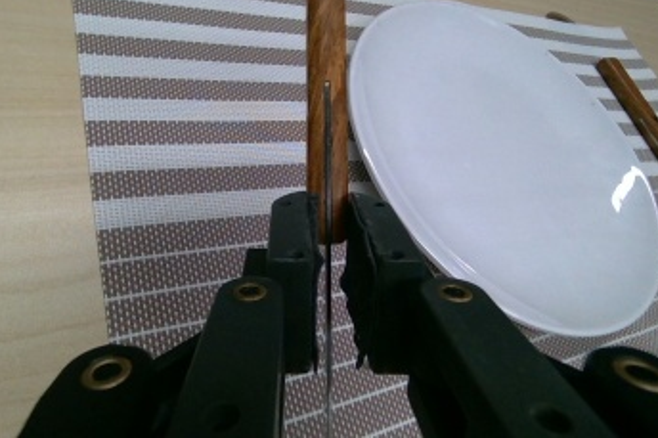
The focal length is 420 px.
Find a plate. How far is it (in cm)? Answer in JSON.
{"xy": [500, 159], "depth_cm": 22.9}
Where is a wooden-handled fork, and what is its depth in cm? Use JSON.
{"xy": [643, 113], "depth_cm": 30.7}
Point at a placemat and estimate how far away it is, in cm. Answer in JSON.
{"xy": [194, 142], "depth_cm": 17.1}
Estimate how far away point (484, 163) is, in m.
0.224
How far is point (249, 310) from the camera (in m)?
0.066
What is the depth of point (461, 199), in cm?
20.6
